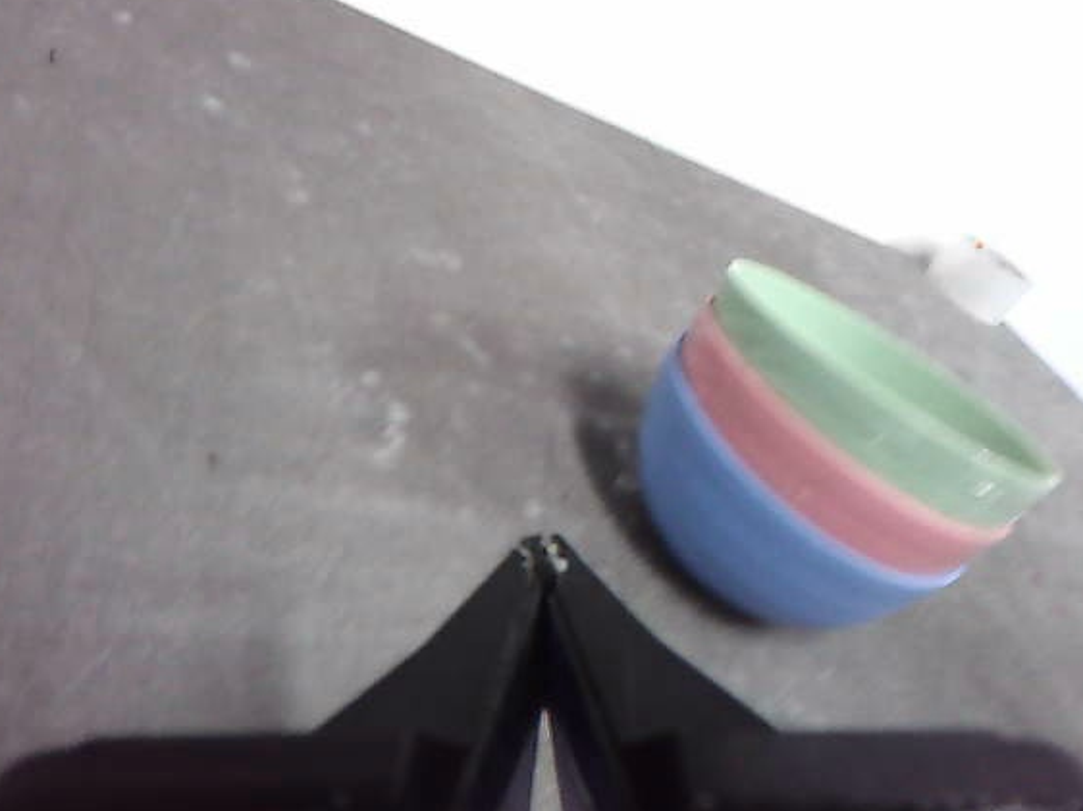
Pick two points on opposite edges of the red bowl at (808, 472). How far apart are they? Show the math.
Real span ≈ 12.7 cm
Edges: (682, 354), (961, 563)
Span in pixels = sqrt((961 - 682)^2 + (563 - 354)^2) = 349 px
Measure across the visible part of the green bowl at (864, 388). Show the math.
Real span ≈ 13.2 cm
Edges: (719, 291), (1029, 503)
Span in pixels = sqrt((1029 - 719)^2 + (503 - 291)^2) = 376 px
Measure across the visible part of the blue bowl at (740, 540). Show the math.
Real span ≈ 11.8 cm
Edges: (640, 428), (881, 614)
Span in pixels = sqrt((881 - 640)^2 + (614 - 428)^2) = 304 px
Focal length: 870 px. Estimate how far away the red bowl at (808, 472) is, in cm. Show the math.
Depth = focal length * real span / span in pixels = 870 * 12.7 / 349 = 31.7 cm
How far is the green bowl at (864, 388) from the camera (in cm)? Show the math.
Depth = focal length * real span / span in pixels = 870 * 13.2 / 376 = 30.5 cm
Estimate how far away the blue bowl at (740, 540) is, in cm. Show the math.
Depth = focal length * real span / span in pixels = 870 * 11.8 / 304 = 33.8 cm
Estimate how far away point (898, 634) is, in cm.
43.9
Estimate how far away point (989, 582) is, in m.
0.54
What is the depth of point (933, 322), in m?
0.94
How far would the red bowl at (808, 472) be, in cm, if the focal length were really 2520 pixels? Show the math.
Depth = focal length * real span / span in pixels = 2520 * 12.7 / 349 = 91.7 cm
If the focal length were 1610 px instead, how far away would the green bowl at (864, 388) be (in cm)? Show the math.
Depth = focal length * real span / span in pixels = 1610 * 13.2 / 376 = 56.5 cm
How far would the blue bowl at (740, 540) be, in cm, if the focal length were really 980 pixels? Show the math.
Depth = focal length * real span / span in pixels = 980 * 11.8 / 304 = 38.0 cm
